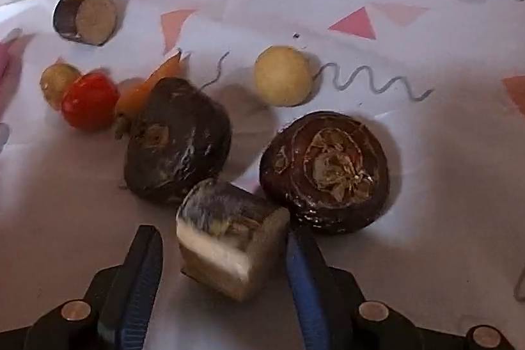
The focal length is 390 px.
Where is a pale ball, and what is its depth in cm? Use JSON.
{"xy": [283, 76], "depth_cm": 16.1}
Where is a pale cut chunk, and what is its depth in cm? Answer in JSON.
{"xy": [229, 239], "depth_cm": 10.5}
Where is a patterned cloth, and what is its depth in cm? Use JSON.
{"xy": [488, 196], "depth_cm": 11.6}
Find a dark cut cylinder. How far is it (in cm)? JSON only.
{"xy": [86, 18], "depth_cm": 22.8}
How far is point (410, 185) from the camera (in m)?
0.13
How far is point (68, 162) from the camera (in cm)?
18.3
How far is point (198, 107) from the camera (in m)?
0.14
